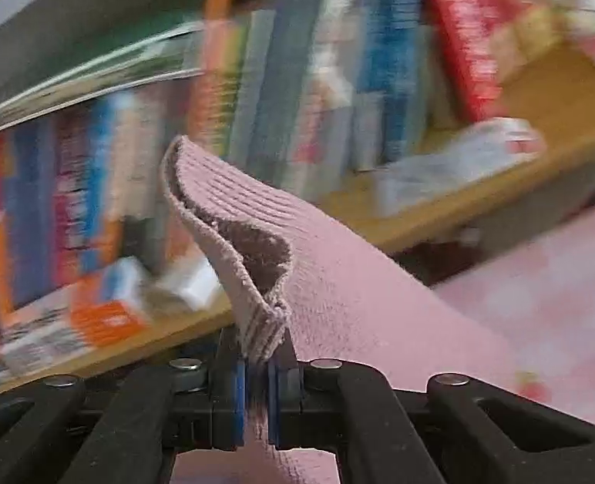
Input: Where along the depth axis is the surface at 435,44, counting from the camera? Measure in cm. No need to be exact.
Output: 40 centimeters.
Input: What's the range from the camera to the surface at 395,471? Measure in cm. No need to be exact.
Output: 7 centimeters.
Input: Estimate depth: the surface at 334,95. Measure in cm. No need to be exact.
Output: 41 centimeters.
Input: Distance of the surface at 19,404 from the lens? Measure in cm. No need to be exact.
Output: 8 centimeters.
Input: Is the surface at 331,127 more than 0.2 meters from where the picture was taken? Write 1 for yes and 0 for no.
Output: 1
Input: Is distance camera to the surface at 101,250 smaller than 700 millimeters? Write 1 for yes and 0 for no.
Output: 1
